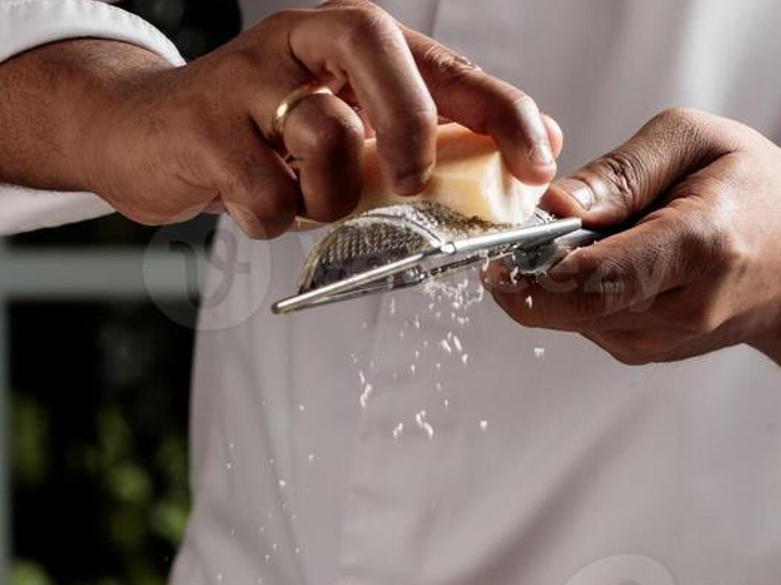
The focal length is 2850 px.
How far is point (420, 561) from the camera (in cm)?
142.3
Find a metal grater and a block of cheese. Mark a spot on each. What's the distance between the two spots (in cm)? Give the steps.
Metal grater: pixel (423, 251), depth ≈ 98.8 cm
Block of cheese: pixel (461, 180), depth ≈ 106.0 cm
Difference in the image plane ≈ 3.8 cm
Depth difference = 106.0 − 98.8 = 7.2 cm
Total distance = √(difference in the image plane² + depth difference²) = √(3.8² + 7.2²) = 8.1 cm
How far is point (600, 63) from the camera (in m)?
1.418
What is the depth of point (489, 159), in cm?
107.1
